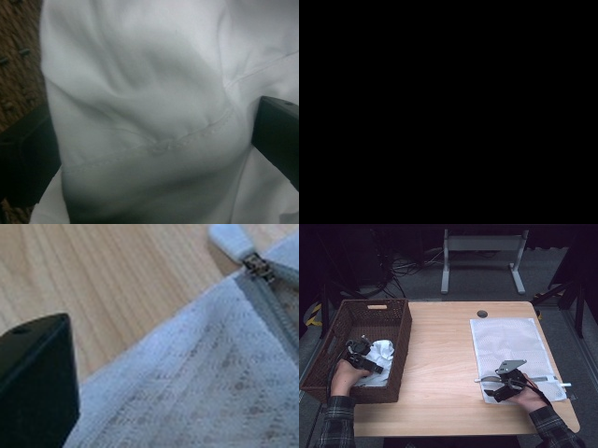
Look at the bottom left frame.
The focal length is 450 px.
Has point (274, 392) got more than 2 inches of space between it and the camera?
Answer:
yes
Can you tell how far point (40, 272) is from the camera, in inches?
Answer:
5.8
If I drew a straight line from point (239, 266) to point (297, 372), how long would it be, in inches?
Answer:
1.5
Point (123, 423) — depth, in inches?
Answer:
4.9
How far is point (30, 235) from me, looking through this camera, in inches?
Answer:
6.0
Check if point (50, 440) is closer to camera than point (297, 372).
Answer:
yes
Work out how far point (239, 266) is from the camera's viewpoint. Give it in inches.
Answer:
5.4
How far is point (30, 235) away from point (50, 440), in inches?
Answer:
3.5
